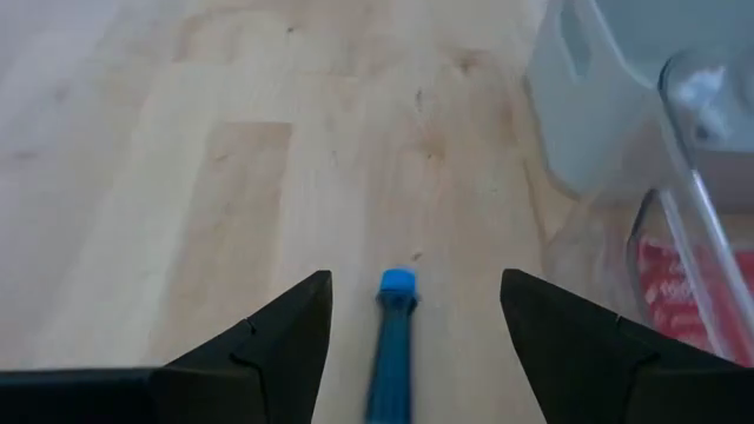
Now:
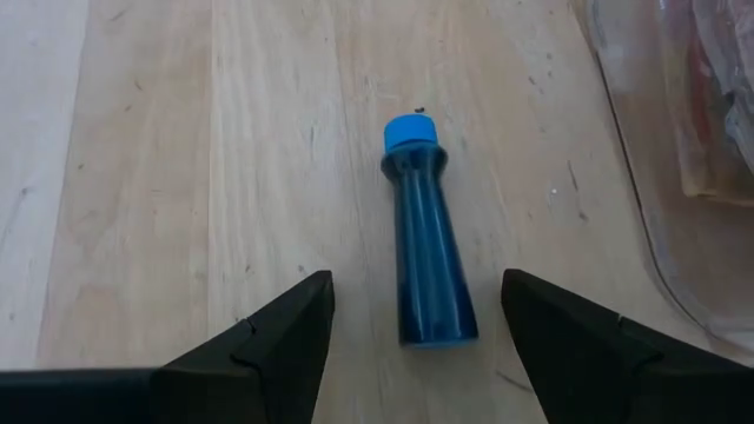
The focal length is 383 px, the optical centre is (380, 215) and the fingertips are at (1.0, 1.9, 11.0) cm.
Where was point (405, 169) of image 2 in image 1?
[390, 306]
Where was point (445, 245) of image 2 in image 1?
[404, 365]
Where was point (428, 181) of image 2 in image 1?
[402, 319]
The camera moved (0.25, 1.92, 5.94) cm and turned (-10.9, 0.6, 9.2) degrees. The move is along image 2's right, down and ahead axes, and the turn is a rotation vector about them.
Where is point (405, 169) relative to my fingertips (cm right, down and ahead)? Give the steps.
Same point in image 1: (390, 306)
Lens distortion: small
With the camera's turn undone = (390, 306) rotated by (10.9, -0.6, -9.2) degrees = (394, 229)
Parallax in y = 229 - 169 = 60 px
Pixels from centre = 229 - 215 = 14 px
Depth = (focal length × move down - pixels from centre × move ahead) / parallax = (383 × 1.92 - 14 × 5.94) / 60 = (735.36 - 83.16) / 60 = 652.2 / 60 = 10.9 cm
Right of the camera = (x - centre x) × depth / focal length = (405 - 380) × 10.9 / 383 = 0.7 cm
Down from the camera = (y - centre y) × depth / focal length = (169 - 215) × 10.9 / 383 = -1.3 cm
From the fingertips = (right, down, depth) - fingertips = (0.7, -1.3, 10.9) - (1.0, 1.9, 11.0) = (-0.3, -3.2, -0.1) cm
Between the fingers? no
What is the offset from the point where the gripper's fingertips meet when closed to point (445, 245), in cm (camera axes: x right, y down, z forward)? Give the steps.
Same point in image 1: (404, 365)
Lens distortion: small
With the camera's turn undone = (404, 365) rotated by (10.9, -0.6, -9.2) degrees = (416, 281)
Parallax in y = 281 - 245 = 36 px
Pixels from centre = 281 - 215 = 66 px
Depth = (focal length × move down - pixels from centre × move ahead) / parallax = (383 × 1.92 - 66 × 5.94) / 36 = (735.36 - 392.04) / 36 = 343.32 / 36 = 9.5 cm
Right of the camera = (x - centre x) × depth / focal length = (445 - 380) × 9.5 / 383 = 1.6 cm
Down from the camera = (y - centre y) × depth / focal length = (245 - 215) × 9.5 / 383 = 0.7 cm
From the fingertips = (right, down, depth) - fingertips = (1.6, 0.7, 9.5) - (1.0, 1.9, 11.0) = (0.6, -1.2, -1.5) cm
Between the fingers? maybe
